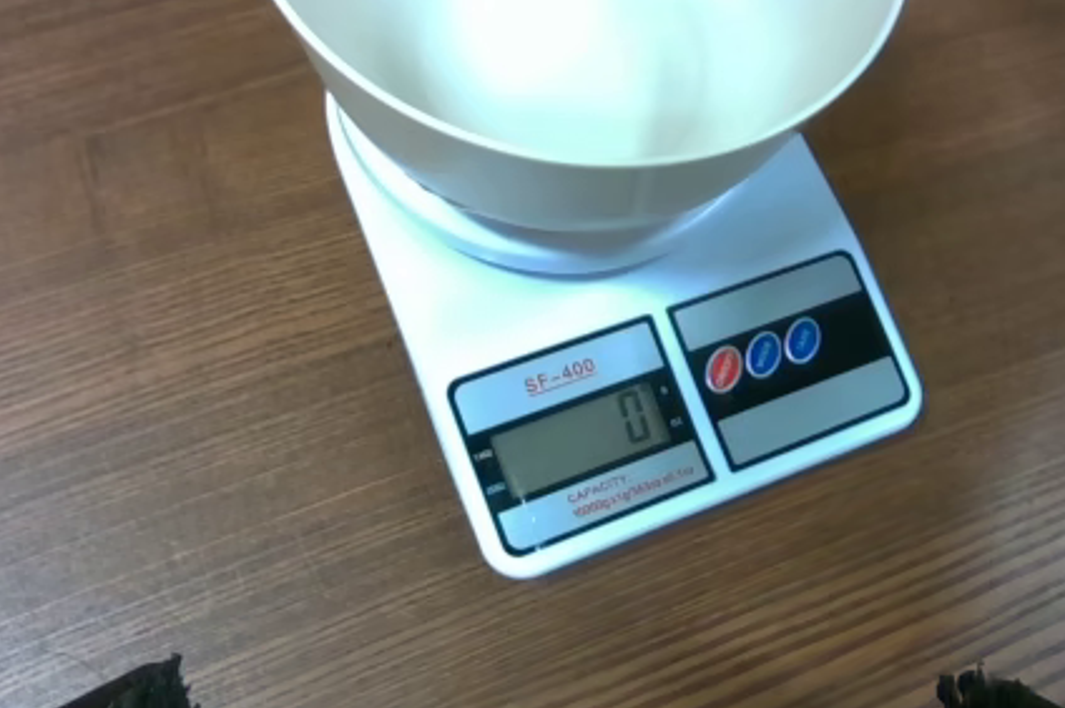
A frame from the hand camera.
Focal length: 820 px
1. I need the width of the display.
2.0 cm
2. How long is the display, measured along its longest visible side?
5.1 cm
